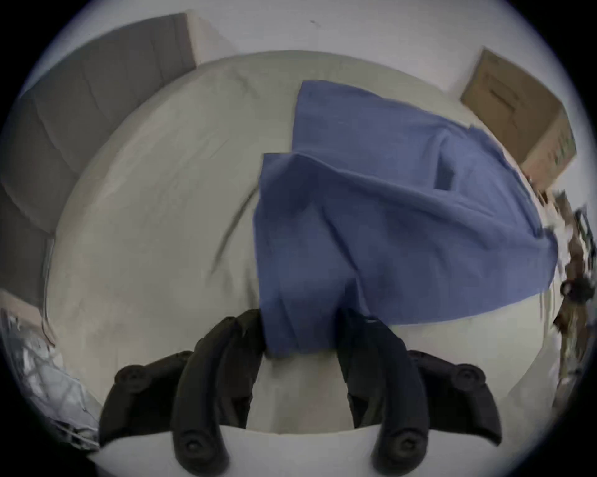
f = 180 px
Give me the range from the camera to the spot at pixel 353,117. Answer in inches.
Maybe 8.1 in.
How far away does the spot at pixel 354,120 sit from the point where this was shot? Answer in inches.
About 8.1 in from the camera.
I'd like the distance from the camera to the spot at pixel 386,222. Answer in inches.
That's 6.4 in.
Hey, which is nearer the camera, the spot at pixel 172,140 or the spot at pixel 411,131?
Looks like the spot at pixel 172,140.
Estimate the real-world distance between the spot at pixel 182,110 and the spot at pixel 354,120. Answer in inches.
I get 10.7 in.
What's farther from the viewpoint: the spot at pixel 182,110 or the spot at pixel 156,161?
That would be the spot at pixel 182,110.
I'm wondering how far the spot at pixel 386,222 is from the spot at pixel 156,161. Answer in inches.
Around 10.4 in, point to point.
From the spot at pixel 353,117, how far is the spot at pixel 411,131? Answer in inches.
Around 3.9 in.
